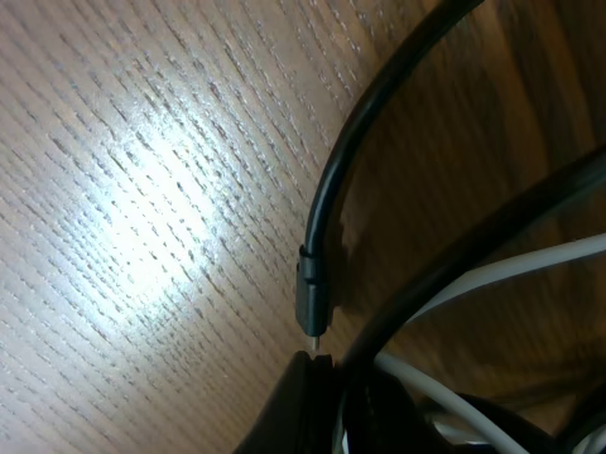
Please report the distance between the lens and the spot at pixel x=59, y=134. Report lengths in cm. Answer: About 10.1 cm
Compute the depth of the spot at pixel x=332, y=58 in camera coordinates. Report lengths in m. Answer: About 0.087 m
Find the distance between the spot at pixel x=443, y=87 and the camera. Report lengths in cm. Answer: About 8.8 cm
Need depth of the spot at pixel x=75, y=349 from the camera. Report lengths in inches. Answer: About 5.2 in
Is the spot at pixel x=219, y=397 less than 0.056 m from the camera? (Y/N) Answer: N
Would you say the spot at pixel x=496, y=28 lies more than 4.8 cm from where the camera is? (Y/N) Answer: Y
